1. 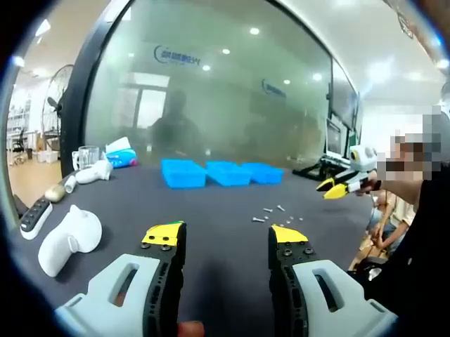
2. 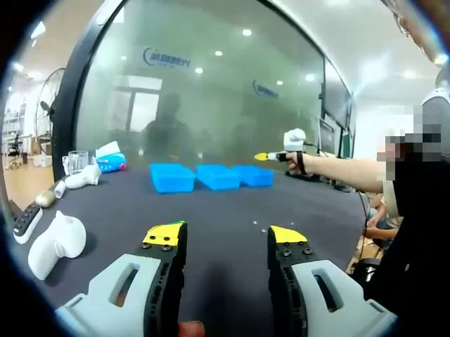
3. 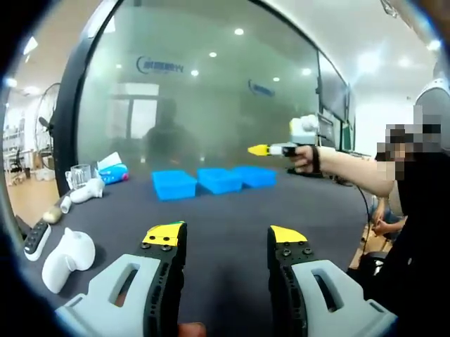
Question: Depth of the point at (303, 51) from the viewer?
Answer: Approximately 42.3in.

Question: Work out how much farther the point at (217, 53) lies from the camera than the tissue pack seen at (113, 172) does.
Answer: Approximately 9.6in.

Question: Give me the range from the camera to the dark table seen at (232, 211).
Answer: Approximately 16.1in.

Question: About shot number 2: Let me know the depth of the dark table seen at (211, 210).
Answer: Approximately 13.1in.

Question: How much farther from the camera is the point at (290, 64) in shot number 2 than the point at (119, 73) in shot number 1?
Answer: 19.5in.

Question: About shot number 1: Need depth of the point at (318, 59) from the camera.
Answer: Approximately 43.1in.

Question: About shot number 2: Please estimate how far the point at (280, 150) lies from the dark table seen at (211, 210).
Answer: Approximately 33.4in.

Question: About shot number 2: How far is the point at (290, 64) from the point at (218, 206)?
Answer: Approximately 48.2in.

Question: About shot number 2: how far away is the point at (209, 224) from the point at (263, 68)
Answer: Approximately 37.9in.

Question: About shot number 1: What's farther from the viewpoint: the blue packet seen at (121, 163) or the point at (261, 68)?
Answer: The point at (261, 68).

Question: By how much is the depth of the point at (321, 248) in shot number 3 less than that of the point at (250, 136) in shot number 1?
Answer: 24.7in.

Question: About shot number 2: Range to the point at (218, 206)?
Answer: Approximately 14.2in.

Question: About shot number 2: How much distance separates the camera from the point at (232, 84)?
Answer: Approximately 29.1in.

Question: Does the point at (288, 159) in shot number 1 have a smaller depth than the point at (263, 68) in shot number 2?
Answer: No.

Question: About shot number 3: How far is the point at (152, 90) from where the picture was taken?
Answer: Approximately 22.5in.

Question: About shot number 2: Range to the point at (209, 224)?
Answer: Approximately 10.8in.

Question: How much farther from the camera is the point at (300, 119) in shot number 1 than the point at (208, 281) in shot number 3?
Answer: 34.7in.

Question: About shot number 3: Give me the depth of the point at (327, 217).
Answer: Approximately 13.1in.

